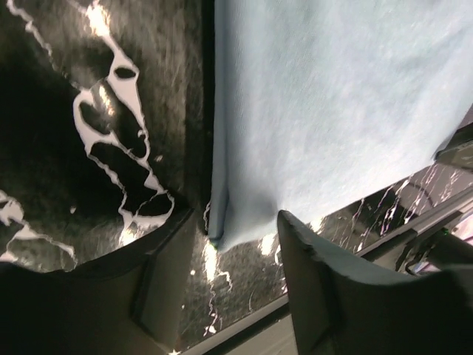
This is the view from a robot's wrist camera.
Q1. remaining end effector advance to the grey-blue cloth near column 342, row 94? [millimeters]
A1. 49 mm.

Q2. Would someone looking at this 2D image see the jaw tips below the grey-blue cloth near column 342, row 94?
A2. Yes.

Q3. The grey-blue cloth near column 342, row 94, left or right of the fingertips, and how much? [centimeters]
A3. 5.6 cm to the right.

